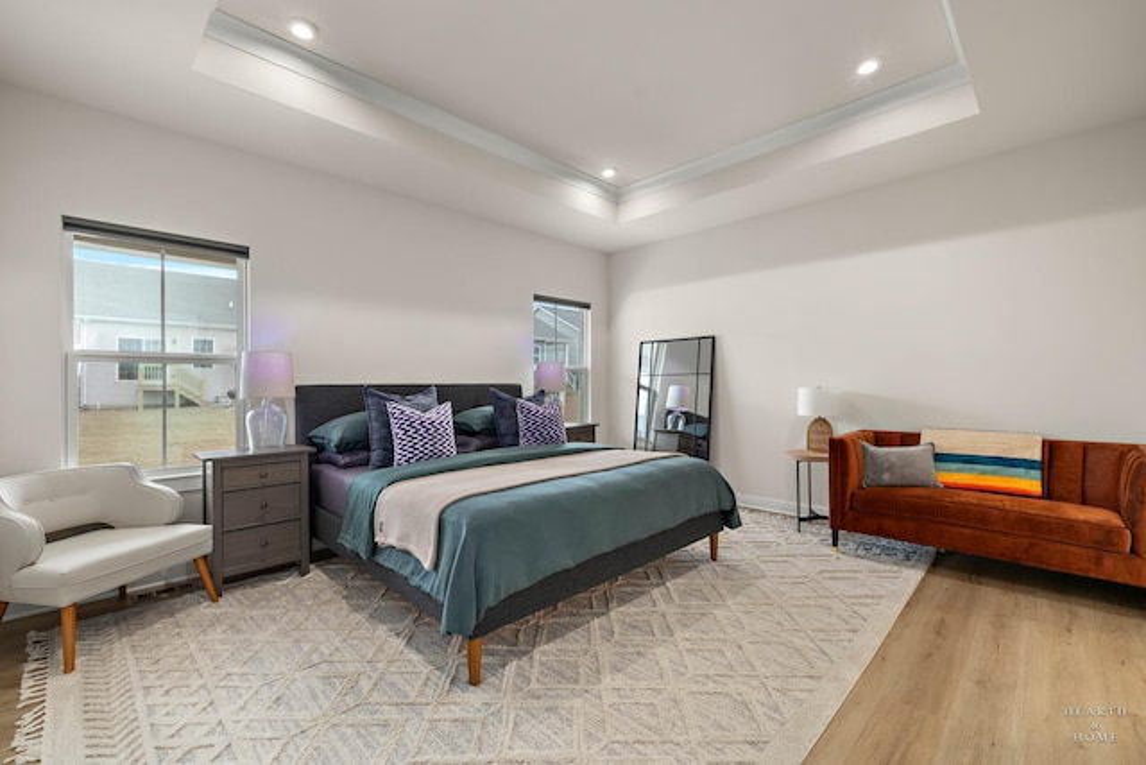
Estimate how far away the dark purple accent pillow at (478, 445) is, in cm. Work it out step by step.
Edges: (455, 443), (496, 441)
Physical span ≈ 32.2 cm
Span in the image = √((496 - 455)² + (443 - 441)²) = 41 px
Focal length ≈ 510 px
Distance from the camera = focal length · physical span / span in the image = 510 · 32.2 / 41 = 400.5 cm
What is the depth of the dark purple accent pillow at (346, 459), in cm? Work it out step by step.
Edges: (318, 460), (369, 458)
Physical span ≈ 34.6 cm
Span in the image = √((369 - 318)² + (460 - 458)²) = 51 px
Distance from the camera = focal length · physical span / span in the image = 510 · 34.6 / 51 = 346.0 cm
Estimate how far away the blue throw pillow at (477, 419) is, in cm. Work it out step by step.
Edges: (453, 419), (494, 419)
Physical span ≈ 33.2 cm
Span in the image = 494 - 453 = 41 px
Distance from the camera = focal length · physical span / span in the image = 510 · 33.2 / 41 = 413.0 cm
